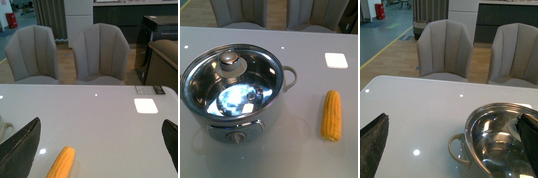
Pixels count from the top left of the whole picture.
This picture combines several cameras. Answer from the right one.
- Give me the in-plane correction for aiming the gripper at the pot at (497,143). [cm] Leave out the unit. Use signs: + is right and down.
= [+15.9, +29.1]
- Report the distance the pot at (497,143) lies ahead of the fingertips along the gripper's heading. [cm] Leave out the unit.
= 22.4
